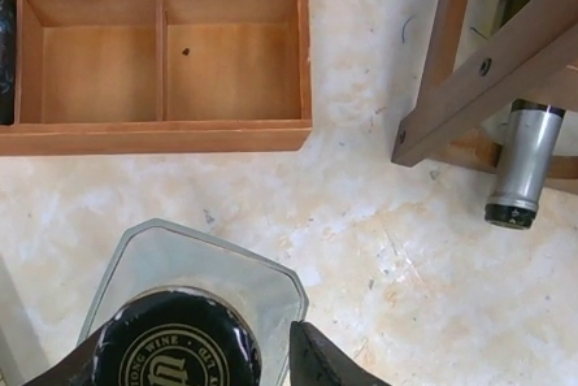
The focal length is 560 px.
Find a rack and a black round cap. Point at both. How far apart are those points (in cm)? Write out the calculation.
Rack: at (544, 63), depth ≈ 21.3 cm
Black round cap: at (177, 354), depth ≈ 9.5 cm
Difference in the image plane ≈ 16.3 cm
Depth difference = 21.3 − 9.5 = 11.8 cm
Total distance = √(difference in the image plane² + depth difference²) = √(16.3² + 11.8²) = 20.1 cm
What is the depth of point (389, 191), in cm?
37.4
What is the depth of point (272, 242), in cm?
37.2
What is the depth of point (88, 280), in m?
0.370
